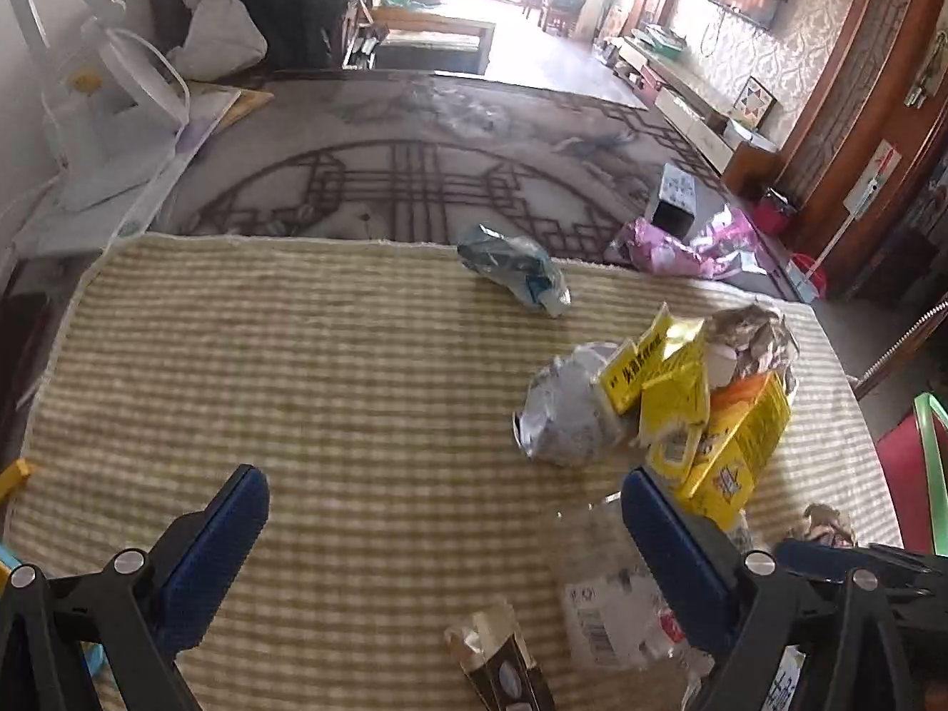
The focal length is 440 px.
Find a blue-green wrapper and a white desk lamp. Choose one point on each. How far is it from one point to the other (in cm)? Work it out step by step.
Blue-green wrapper: at (510, 269), depth ~ 29.4 cm
White desk lamp: at (143, 81), depth ~ 30.1 cm
Gap across the image ~ 41.0 cm
Depth gap = 30.1 - 29.4 = 0.7 cm
Straight-line distance = sqrt(gap across the image**2 + depth gap**2) = sqrt(41.0**2 + 0.7**2) = 41.0 cm
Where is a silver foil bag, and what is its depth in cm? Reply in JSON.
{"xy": [560, 412], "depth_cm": 21.3}
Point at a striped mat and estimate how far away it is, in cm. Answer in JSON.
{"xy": [303, 412], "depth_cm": 24.2}
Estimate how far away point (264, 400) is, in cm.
24.2
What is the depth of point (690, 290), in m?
0.357
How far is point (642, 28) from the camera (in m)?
2.942
